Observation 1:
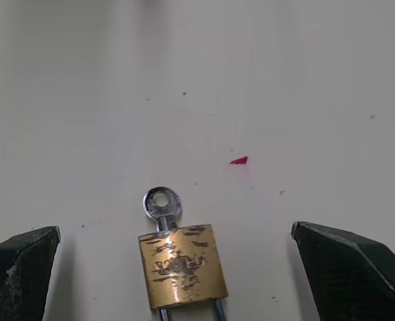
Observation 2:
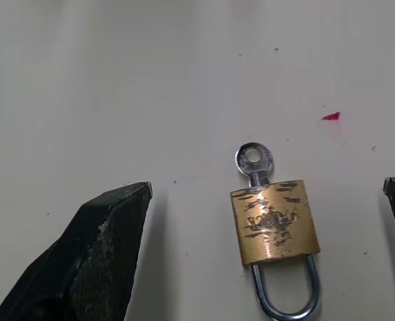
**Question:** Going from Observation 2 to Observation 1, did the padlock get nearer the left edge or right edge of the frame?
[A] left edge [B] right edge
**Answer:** A

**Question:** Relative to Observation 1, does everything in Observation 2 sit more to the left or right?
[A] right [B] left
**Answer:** A

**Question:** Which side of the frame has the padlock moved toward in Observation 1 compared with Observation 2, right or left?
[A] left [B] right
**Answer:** A

